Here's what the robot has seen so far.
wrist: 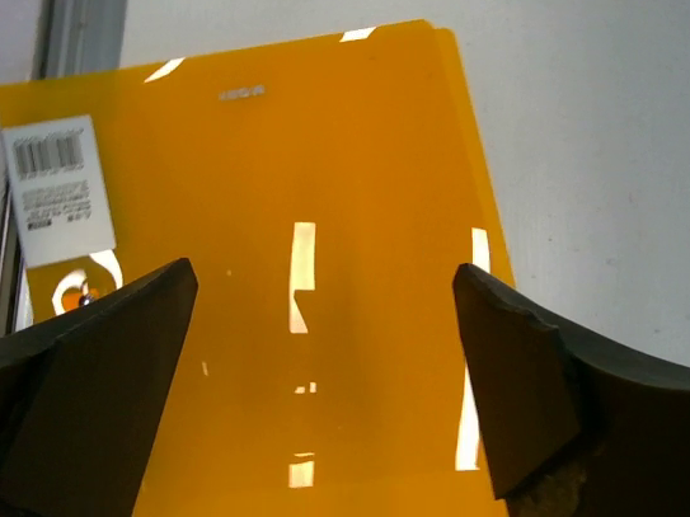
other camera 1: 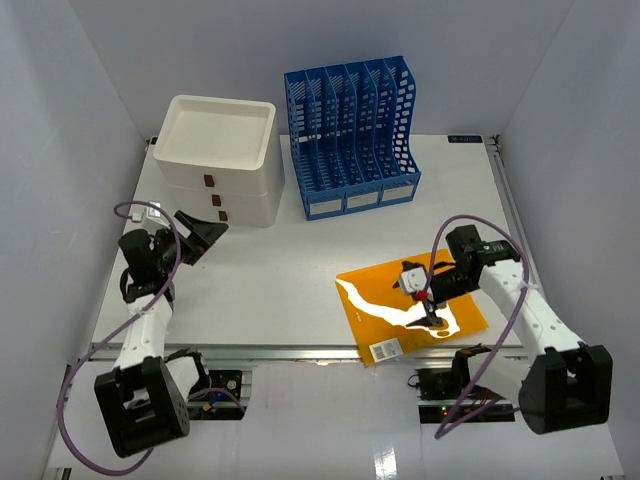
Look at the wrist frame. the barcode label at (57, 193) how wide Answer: About 1.8 in
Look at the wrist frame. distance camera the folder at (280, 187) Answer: About 10.4 in
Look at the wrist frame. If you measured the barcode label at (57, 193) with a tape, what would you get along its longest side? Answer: About 2.8 in
